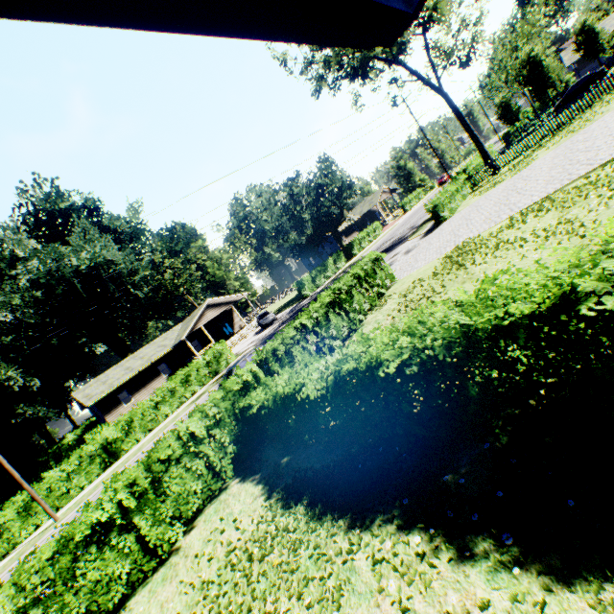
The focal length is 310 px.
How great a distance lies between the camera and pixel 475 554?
3107 millimetres

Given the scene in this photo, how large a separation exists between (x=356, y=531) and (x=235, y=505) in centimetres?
395

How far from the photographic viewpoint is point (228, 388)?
894 cm

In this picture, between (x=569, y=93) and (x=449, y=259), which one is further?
(x=569, y=93)

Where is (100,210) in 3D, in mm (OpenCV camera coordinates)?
(-37713, -17587, 56000)

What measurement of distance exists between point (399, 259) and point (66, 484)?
25.3 m

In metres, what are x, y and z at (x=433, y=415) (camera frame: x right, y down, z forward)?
(1.89, 1.63, 4.61)

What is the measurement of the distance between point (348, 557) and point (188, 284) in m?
54.8

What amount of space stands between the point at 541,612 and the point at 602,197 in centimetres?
870

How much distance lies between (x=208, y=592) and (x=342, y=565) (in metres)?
2.92

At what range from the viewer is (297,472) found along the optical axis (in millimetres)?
6656

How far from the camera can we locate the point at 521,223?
9.45 metres

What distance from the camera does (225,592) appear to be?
5012 mm

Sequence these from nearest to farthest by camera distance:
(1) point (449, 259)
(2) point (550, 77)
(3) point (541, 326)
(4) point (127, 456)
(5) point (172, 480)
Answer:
(3) point (541, 326)
(5) point (172, 480)
(1) point (449, 259)
(4) point (127, 456)
(2) point (550, 77)

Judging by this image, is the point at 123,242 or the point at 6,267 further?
the point at 123,242

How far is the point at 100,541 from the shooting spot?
6.35m

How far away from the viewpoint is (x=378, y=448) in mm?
5602

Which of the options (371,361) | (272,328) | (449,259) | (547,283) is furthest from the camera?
(272,328)

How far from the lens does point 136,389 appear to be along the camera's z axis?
116 ft

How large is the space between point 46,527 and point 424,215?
39725mm

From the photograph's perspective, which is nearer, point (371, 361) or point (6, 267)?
point (371, 361)

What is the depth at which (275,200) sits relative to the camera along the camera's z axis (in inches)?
1624

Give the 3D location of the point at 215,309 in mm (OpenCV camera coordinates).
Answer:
(-11574, 303, 38781)
